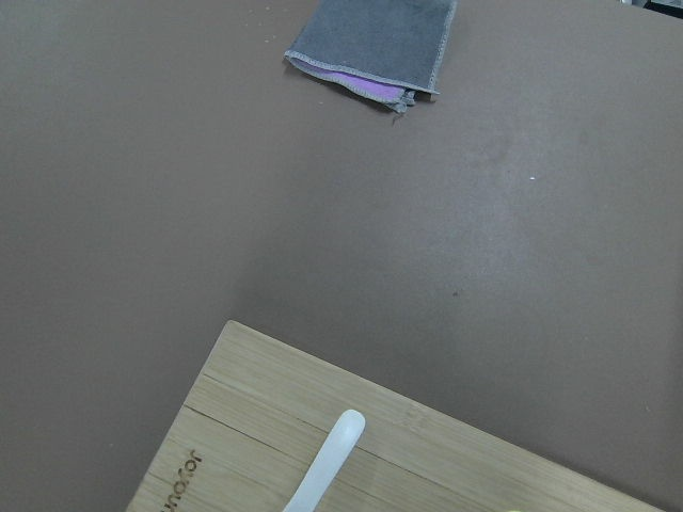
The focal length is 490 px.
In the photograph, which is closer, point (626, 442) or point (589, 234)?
point (626, 442)

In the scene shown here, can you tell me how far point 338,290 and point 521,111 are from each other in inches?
8.97

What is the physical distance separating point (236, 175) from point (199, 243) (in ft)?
0.21

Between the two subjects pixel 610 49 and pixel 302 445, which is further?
pixel 610 49

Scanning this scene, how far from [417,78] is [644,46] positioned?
0.22 m

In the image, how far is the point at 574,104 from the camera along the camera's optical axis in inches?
17.08

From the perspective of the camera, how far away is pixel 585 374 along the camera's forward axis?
351mm

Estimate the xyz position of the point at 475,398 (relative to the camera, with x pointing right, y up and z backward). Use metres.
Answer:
(0.092, -0.101, -0.344)

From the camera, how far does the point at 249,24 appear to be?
1.511 feet

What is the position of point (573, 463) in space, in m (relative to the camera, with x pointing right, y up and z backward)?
(0.155, -0.140, -0.330)

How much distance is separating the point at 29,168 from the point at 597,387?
1.541ft

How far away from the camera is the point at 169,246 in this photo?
38.1cm

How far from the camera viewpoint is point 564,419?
340mm

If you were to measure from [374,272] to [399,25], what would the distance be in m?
0.24

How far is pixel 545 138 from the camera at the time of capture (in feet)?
1.38

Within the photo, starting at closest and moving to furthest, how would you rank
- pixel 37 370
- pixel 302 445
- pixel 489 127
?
pixel 302 445, pixel 37 370, pixel 489 127

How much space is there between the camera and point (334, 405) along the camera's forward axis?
0.33 m

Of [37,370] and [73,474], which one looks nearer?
[73,474]

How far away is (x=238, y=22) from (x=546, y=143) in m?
0.30

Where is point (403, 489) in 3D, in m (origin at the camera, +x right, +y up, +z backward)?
(0.038, -0.146, -0.307)

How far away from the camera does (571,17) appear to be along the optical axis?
46.9cm

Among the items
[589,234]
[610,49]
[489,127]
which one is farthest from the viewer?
[610,49]

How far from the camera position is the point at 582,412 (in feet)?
1.12
